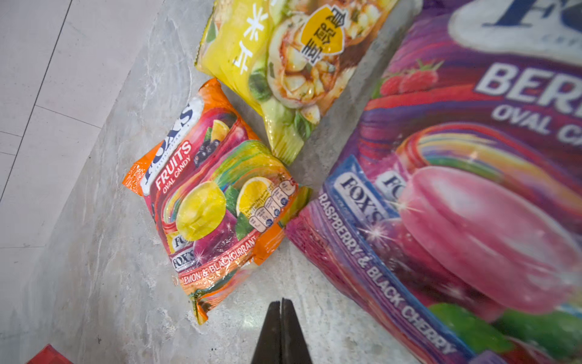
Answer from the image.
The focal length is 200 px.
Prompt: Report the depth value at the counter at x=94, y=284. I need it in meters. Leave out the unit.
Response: 0.29

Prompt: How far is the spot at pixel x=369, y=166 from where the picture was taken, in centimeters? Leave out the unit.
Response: 9

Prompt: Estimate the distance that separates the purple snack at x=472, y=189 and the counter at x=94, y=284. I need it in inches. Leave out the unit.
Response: 16

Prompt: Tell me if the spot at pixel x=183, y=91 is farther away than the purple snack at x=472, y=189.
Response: Yes.

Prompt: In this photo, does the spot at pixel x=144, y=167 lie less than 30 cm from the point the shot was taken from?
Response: Yes.

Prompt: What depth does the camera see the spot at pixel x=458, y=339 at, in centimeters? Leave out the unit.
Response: 7

